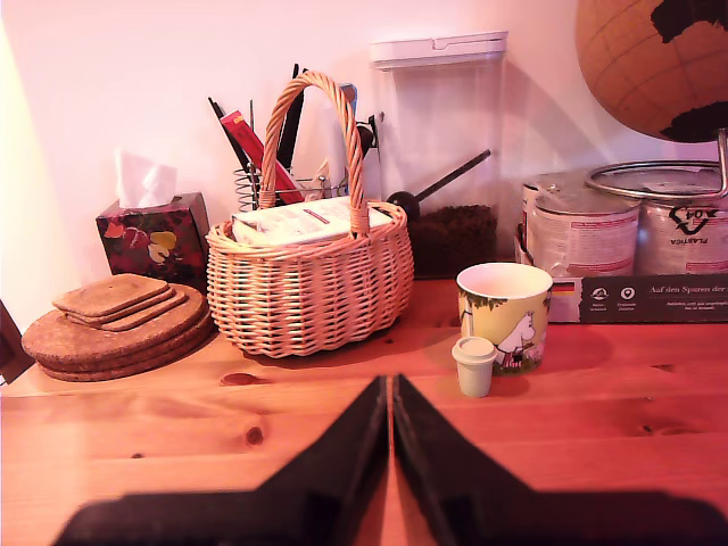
Out of the floral tissue box located at (152, 238) and the point at (700, 279), the one further from the camera is the floral tissue box located at (152, 238).
From the camera's viewpoint, the farther of the point at (131, 405) and the point at (81, 113) is the point at (81, 113).
Looking at the point at (414, 242) and the point at (232, 226), the one further back is the point at (414, 242).
Straight-line distance, the point at (131, 405) to the floral tissue box located at (152, 238): 26 cm.
From the viewpoint of this photo, the point at (538, 349) is 44 cm away.
The depth of the point at (587, 331) is 50 cm.
Going straight from the point at (81, 113) to the point at (232, 226) covers 36 cm.
